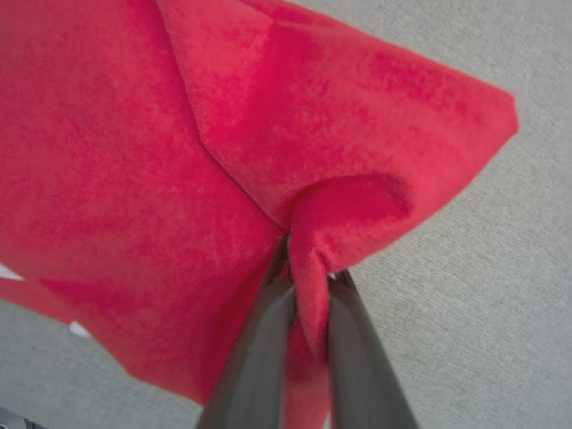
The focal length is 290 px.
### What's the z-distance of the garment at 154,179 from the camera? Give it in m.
around 0.125 m

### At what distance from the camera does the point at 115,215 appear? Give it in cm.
around 12.2 cm

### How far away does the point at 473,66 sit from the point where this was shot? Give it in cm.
around 17.3 cm

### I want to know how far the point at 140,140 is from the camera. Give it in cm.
around 12.8 cm

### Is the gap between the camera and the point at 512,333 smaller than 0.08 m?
no

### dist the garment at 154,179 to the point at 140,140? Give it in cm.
around 1.9 cm

